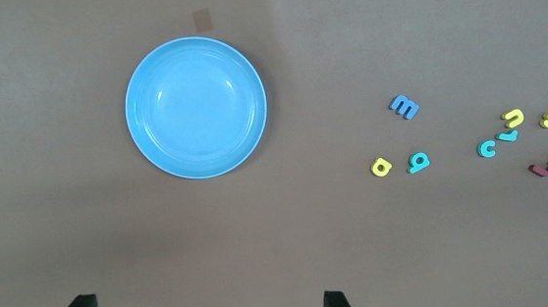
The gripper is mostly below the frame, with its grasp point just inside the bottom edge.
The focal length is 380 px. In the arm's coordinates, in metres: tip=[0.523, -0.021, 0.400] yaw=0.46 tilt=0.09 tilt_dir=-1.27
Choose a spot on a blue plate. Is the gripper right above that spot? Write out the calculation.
Blue plate: pixel (195, 112)
Where the gripper would land: (233, 152)
Gap right in the image ≈ -0.053 m
Gap up in the image ≈ 0.058 m
Image right, in the arm's axes = (cos(yaw), sin(yaw)) = (cos(0.46), sin(0.46)) = (0.896, 0.444)
Image up, in the arm's axes = (-sin(yaw), cos(yaw)) = (-0.444, 0.896)
Move = gap right · image right + gap up · image up = -0.053 · (0.896, 0.444) + 0.058 · (-0.444, 0.896) = (-0.073, 0.028) m
Goal = tip + move = (0.523, -0.021) + (-0.073, 0.028) = (0.450, 0.007) m
Length of the move = √((-0.073)² + 0.028²) = 0.078 m
Lined up (within 0.02 m)? 0.078 ≥ 0.02, so no
